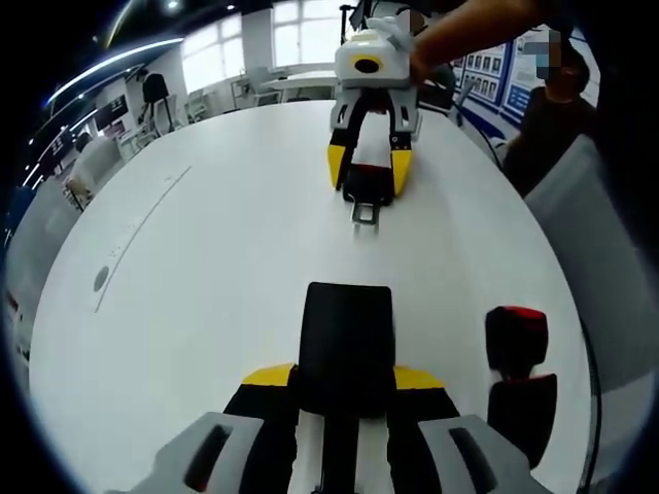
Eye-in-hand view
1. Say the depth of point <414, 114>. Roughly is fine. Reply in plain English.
Roughly 18 cm.
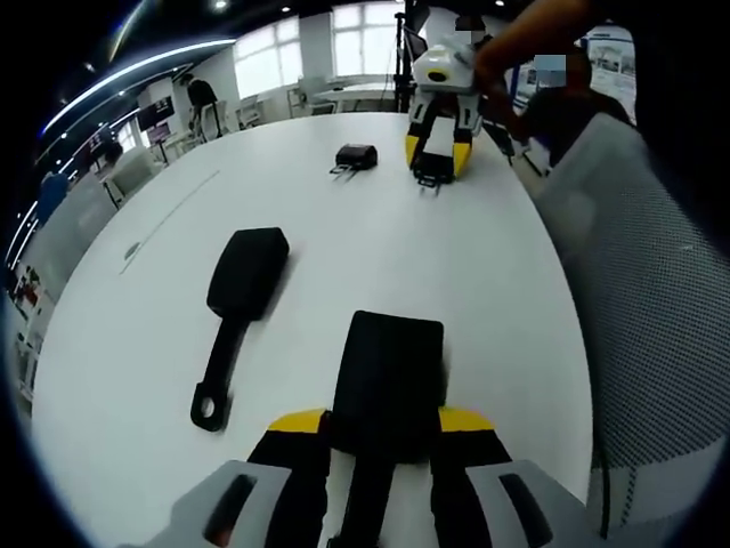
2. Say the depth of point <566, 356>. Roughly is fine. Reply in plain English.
Roughly 13 cm.
